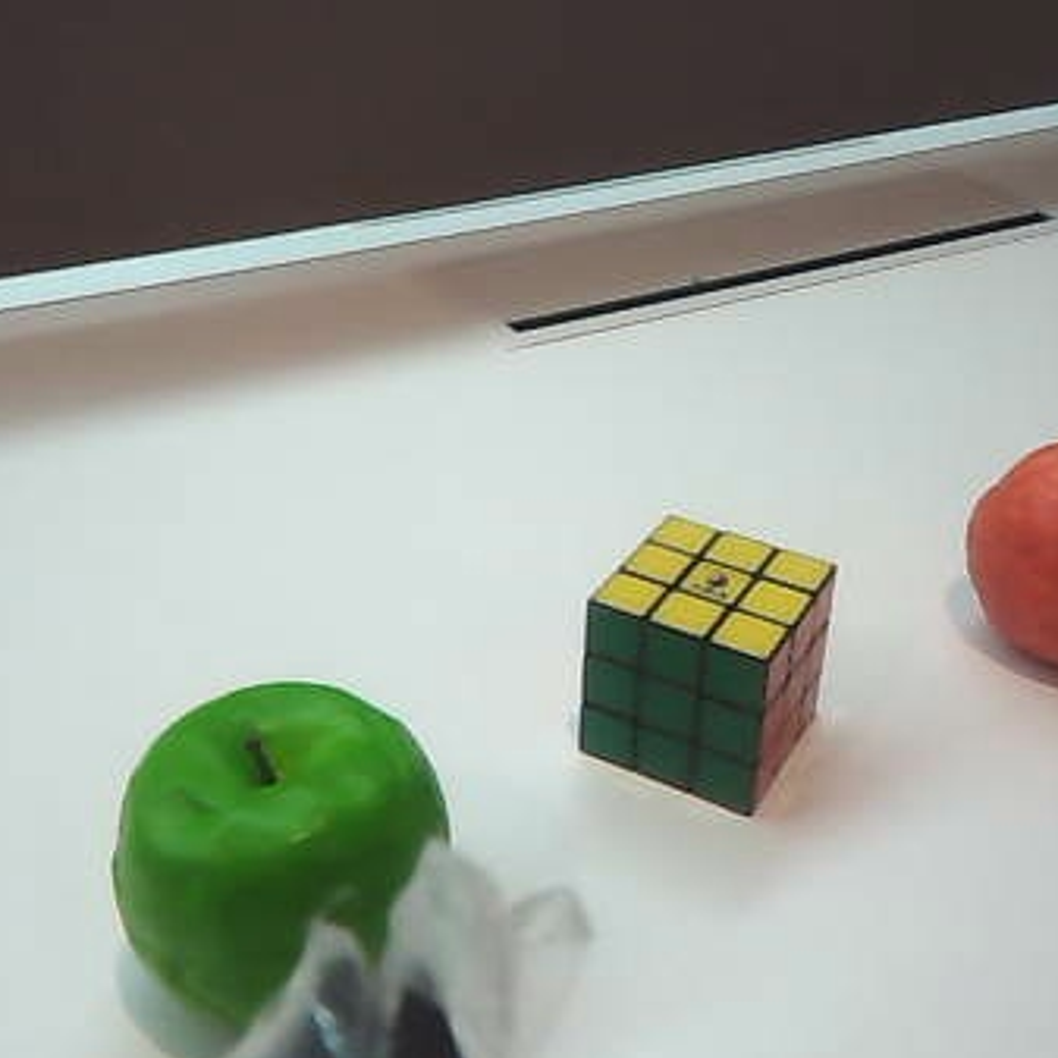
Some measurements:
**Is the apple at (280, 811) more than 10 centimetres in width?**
Nope.

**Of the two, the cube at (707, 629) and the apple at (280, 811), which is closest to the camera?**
The apple.

